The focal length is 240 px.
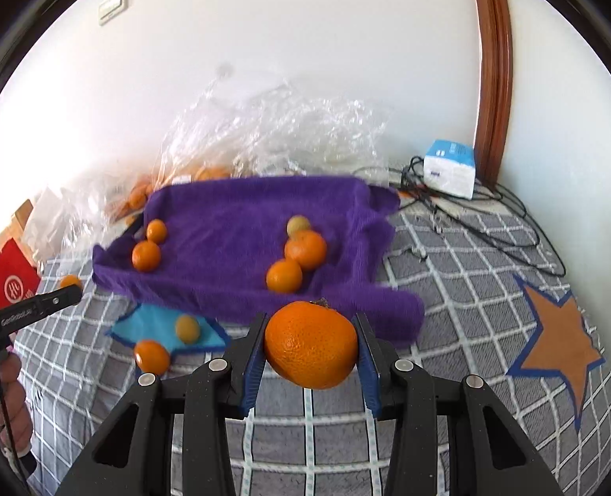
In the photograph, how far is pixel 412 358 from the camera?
0.159 m

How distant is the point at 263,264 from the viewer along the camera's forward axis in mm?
250

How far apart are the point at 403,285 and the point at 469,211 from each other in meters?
0.201

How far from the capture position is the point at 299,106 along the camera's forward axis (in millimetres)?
365

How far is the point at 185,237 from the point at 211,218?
0.048 m

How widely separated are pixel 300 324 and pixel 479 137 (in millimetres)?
578

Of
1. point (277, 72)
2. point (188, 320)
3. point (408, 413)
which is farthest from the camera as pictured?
point (277, 72)

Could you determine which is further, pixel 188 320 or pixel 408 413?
pixel 188 320

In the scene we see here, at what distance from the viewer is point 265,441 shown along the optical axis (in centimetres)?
12.6

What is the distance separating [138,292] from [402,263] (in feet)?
0.933

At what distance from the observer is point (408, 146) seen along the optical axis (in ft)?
1.473

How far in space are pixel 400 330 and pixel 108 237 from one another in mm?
480

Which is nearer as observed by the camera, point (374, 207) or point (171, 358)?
point (171, 358)

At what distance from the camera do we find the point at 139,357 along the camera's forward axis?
0.156m

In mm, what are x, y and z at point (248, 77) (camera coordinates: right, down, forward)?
(-109, -324, 368)

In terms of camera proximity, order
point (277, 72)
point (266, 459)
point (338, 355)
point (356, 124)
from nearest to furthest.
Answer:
1. point (338, 355)
2. point (266, 459)
3. point (356, 124)
4. point (277, 72)

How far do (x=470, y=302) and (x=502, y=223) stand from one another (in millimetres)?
187

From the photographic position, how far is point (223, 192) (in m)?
0.356

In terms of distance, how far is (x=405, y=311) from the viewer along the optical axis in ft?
0.530

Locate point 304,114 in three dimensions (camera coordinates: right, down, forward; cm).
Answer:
(-0.2, -21.8, 35.3)

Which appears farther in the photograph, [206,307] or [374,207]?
[374,207]

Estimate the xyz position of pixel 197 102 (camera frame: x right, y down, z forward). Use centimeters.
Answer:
(-17.6, -24.0, 31.6)

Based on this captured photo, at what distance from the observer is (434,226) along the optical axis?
27.7cm
